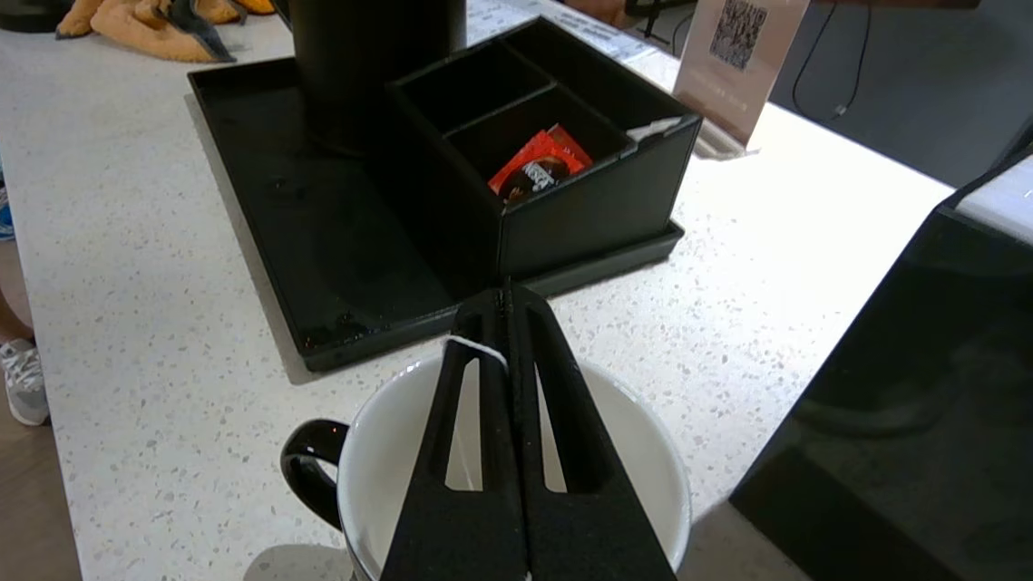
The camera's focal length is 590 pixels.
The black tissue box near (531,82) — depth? 37.3 centimetres
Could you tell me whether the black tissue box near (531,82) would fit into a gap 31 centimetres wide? Yes
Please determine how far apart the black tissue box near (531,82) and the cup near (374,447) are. 29.4 centimetres
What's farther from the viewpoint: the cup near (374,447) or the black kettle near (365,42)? The black kettle
